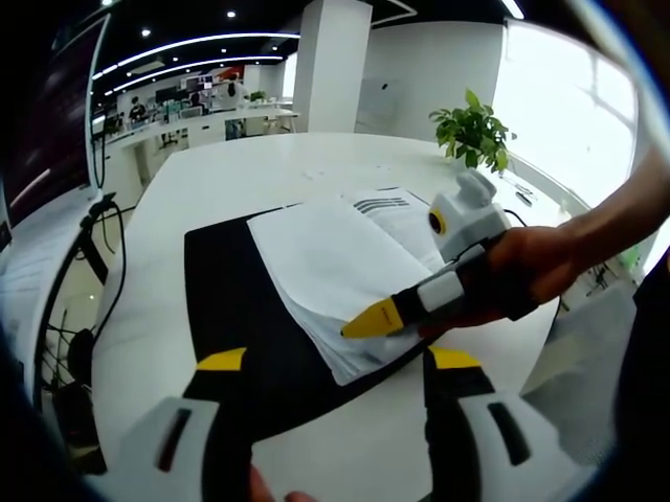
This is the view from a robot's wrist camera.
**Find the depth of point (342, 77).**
Maybe 2.217 m.

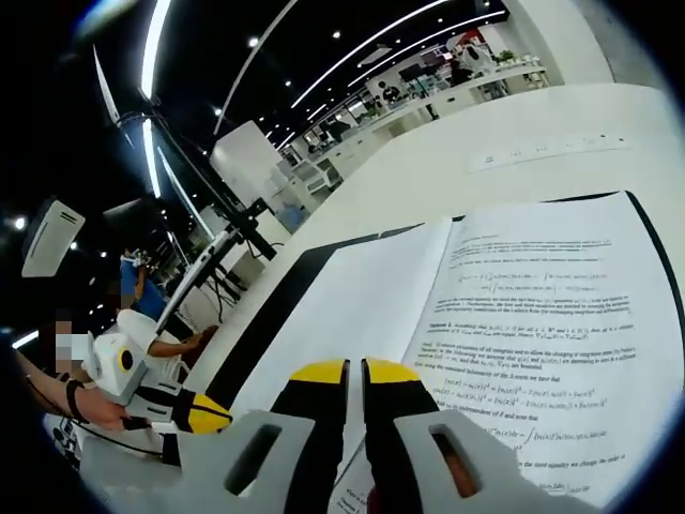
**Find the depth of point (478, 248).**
Maybe 0.153 m.

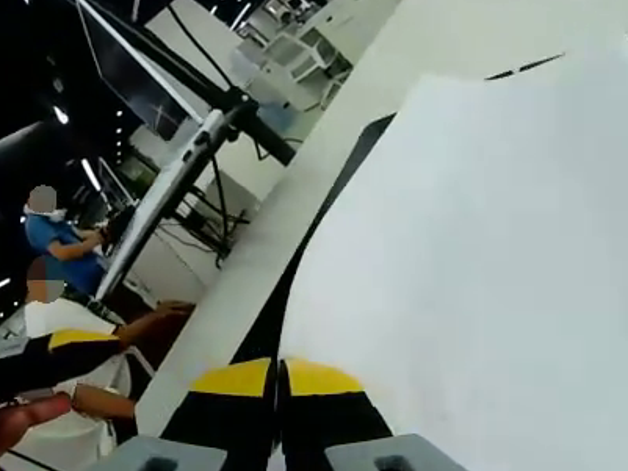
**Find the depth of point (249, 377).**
Maybe 0.095 m.

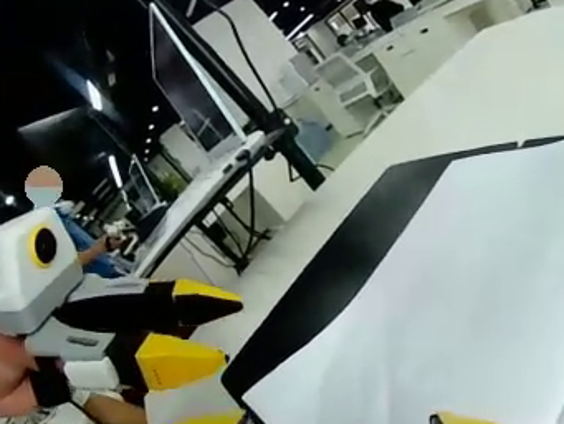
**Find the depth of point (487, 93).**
Maybe 0.407 m.

